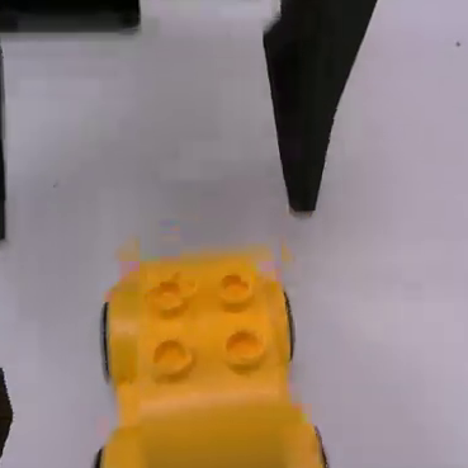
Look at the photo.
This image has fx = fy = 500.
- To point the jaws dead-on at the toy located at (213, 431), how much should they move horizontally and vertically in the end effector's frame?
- Left 0.007 m, down 0.021 m.
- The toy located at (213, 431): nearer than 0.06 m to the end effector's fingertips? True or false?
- True.
